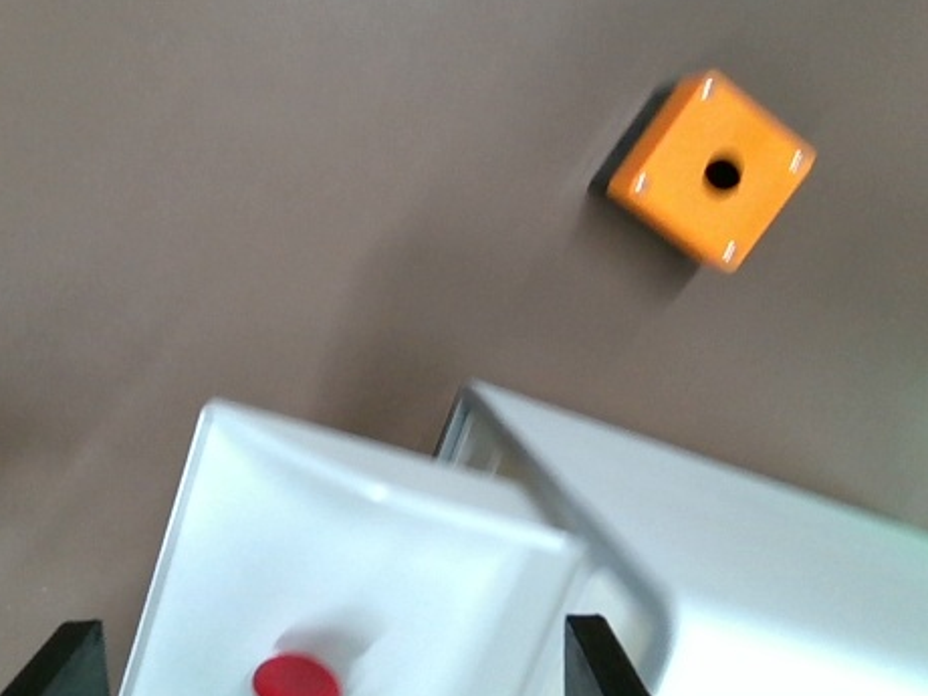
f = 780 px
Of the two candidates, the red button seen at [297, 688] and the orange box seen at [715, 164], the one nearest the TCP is the red button.
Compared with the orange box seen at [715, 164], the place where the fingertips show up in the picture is lower.
